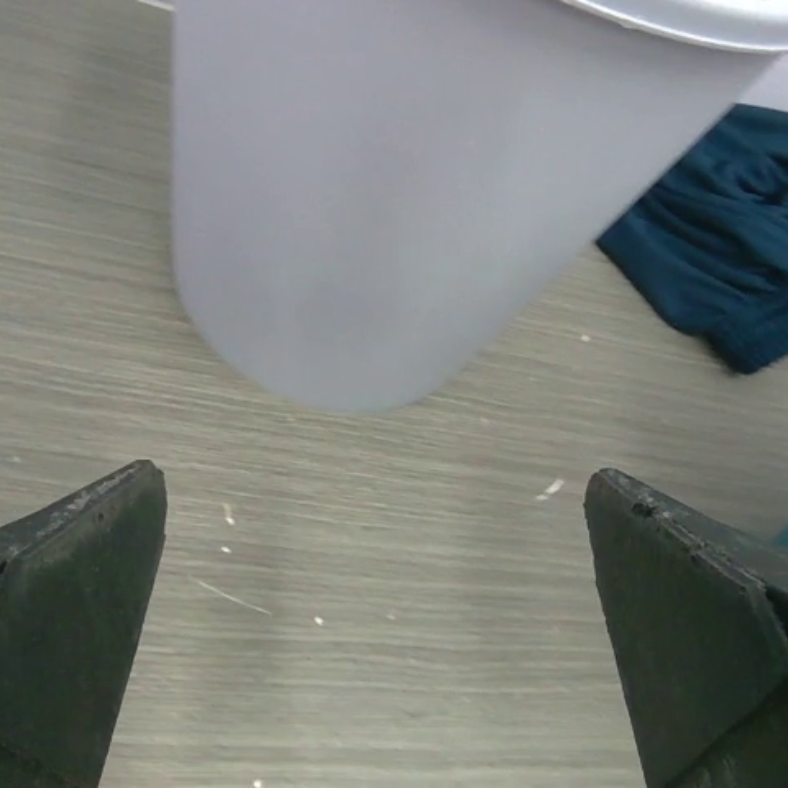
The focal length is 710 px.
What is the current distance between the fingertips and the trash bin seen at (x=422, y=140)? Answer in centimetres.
11.4 centimetres

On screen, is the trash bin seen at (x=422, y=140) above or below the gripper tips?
above

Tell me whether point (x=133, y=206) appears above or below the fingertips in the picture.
above

